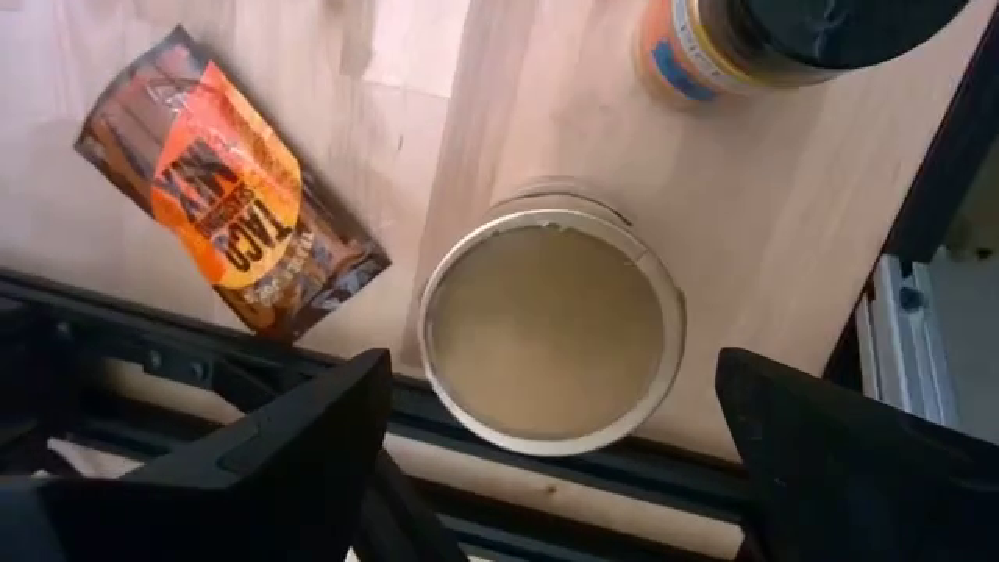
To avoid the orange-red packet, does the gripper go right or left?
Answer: Right
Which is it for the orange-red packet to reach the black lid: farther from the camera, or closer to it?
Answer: Closer
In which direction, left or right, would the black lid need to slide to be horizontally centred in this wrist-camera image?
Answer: Left
